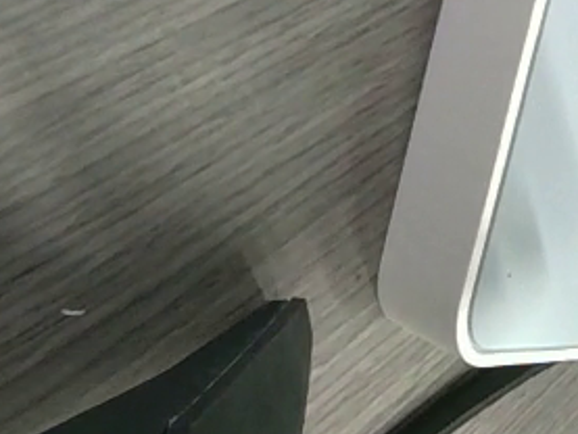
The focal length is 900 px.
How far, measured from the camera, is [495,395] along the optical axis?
0.192m

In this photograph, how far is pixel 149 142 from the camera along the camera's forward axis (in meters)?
0.137

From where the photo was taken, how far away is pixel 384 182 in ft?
0.538

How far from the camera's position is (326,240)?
0.524 feet

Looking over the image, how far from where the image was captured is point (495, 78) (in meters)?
0.148

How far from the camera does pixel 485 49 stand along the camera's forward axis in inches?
5.90

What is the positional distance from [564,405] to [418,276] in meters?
0.081

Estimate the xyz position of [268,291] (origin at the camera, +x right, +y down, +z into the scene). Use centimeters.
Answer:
(-0.3, 1.2, 15.6)

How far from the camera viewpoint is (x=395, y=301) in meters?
0.165

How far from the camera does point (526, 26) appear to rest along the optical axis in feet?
0.474

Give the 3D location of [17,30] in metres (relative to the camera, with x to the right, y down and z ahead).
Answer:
(-0.033, -0.024, 0.123)

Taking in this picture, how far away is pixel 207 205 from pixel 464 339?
0.162 ft

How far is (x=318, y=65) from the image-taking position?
0.489 ft

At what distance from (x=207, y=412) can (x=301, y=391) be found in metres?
0.048

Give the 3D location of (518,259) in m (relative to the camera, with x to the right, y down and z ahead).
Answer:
(0.041, 0.008, 0.158)
